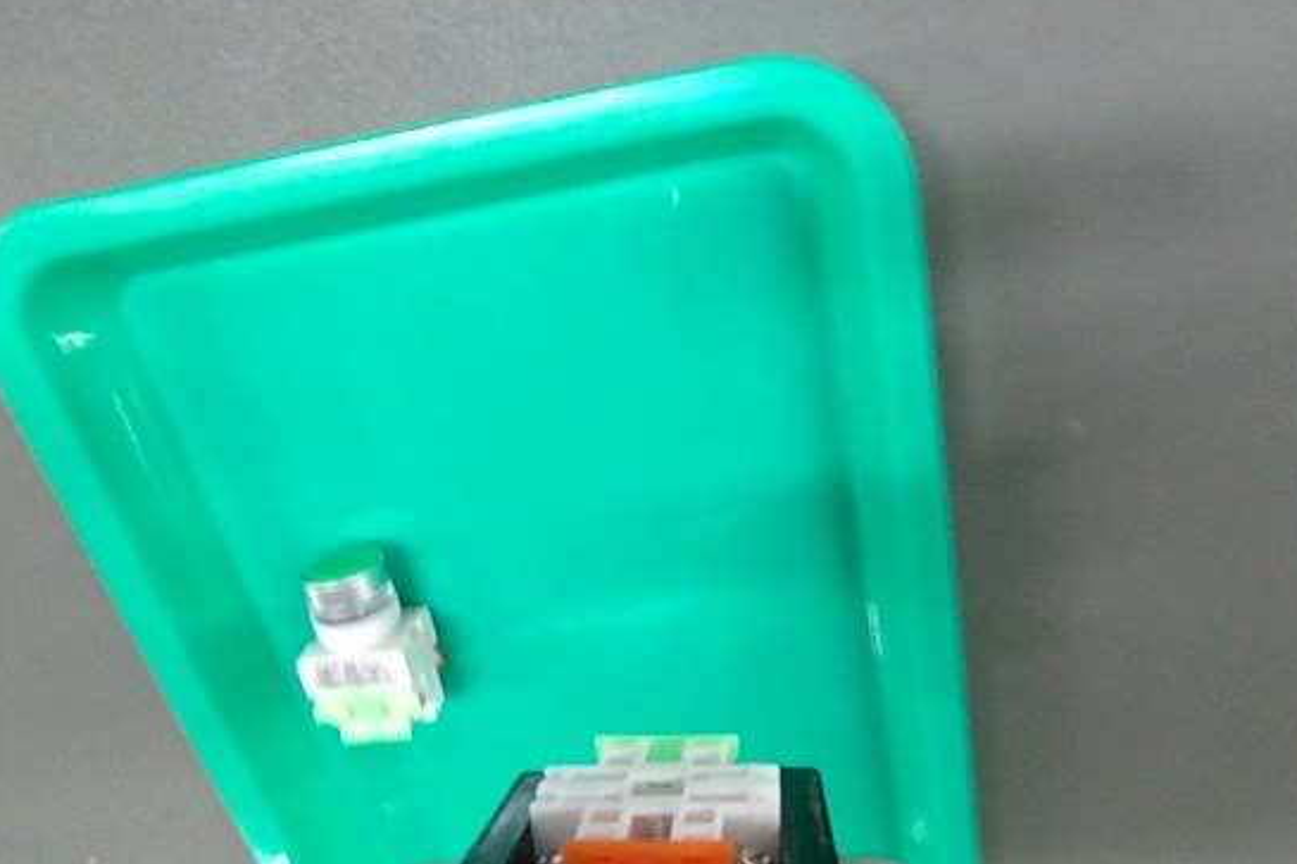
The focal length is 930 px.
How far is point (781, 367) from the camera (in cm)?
28.5
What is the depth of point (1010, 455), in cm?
29.7
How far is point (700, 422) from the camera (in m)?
0.29
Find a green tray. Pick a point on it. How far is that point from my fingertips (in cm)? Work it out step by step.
Where the fingertips would meet: pixel (667, 861), depth ≈ 16.4 cm
Green tray: pixel (589, 353), depth ≈ 28.5 cm
Forward = object depth - fingertip depth = 28.5 - 16.4 = 12.1 cm
Right of the fingertips ≈ -3.2 cm
Down from the fingertips ≈ -11.1 cm
Straight-line distance = √(forward² + right² + down²) = √(12.1² + (-3.2)² + (-11.1)²) = 16.7 cm
